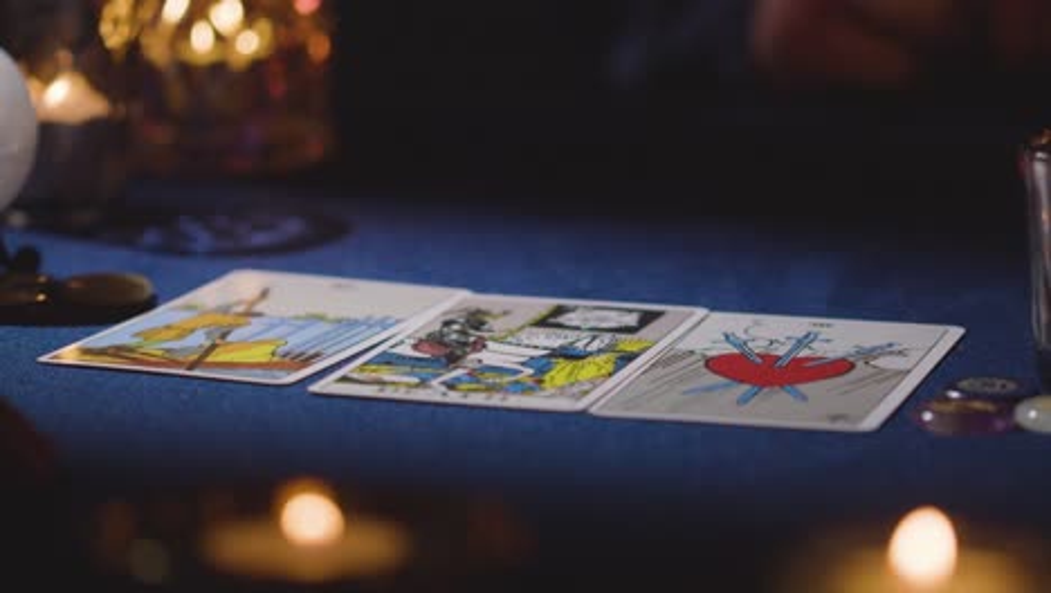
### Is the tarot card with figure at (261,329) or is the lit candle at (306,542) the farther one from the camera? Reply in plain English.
The tarot card with figure.

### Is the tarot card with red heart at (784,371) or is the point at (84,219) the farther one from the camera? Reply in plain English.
The point at (84,219).

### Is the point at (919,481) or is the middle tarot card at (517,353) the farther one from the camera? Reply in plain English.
The middle tarot card at (517,353).

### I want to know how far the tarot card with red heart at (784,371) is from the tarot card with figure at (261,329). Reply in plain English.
Straight line: 0.150 meters.

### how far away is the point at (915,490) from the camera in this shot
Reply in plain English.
About 0.531 meters from the camera.

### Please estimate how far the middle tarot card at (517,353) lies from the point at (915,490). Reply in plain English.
Best guess: 0.131 meters.

